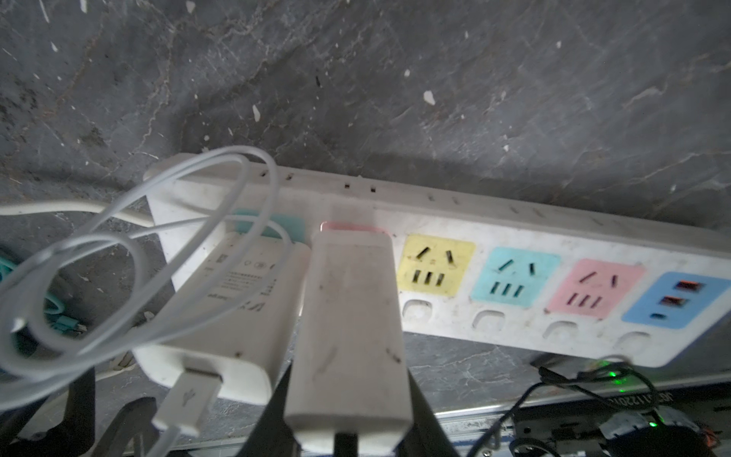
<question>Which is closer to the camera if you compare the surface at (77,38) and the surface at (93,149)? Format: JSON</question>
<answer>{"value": "surface at (77,38)"}</answer>
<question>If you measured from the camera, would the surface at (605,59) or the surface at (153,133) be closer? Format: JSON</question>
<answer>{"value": "surface at (605,59)"}</answer>
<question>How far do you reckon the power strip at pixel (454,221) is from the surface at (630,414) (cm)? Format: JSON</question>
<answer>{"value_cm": 26.0}</answer>
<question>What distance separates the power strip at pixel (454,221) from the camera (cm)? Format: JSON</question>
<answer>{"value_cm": 11.6}</answer>
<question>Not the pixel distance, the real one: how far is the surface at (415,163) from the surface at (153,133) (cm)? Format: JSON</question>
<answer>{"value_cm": 14.0}</answer>
